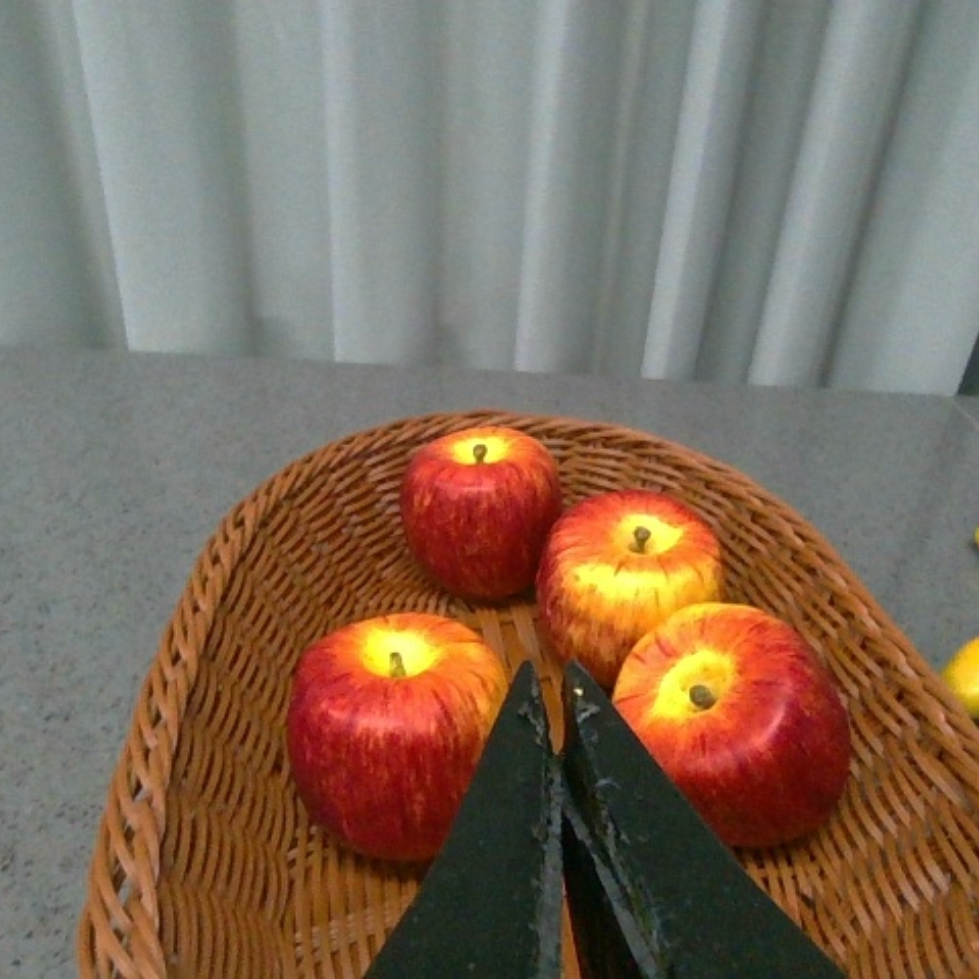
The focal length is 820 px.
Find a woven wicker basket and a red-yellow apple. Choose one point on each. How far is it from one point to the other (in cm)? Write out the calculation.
Woven wicker basket: at (937, 876), depth ≈ 21.3 cm
Red-yellow apple: at (480, 488), depth ≈ 32.2 cm
Difference in the image plane ≈ 15.8 cm
Depth difference = 32.2 - 21.3 = 10.9 cm
Total distance = √(difference in the image plane² + depth difference²) = √(15.8² + 10.9²) = 19.2 cm
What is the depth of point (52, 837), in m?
0.270
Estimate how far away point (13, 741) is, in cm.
30.5
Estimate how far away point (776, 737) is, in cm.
22.2
